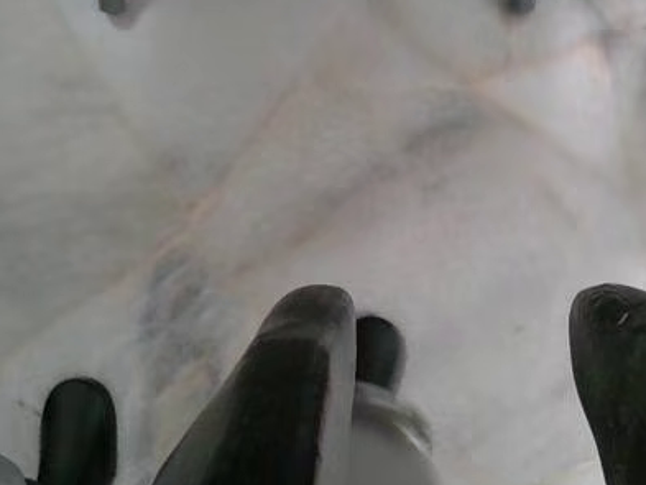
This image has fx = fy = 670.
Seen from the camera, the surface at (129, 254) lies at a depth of 678mm.
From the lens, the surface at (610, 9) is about 673mm away.
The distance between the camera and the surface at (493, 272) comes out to 650mm.
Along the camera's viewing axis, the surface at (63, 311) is 677mm out.
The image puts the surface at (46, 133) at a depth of 696mm.
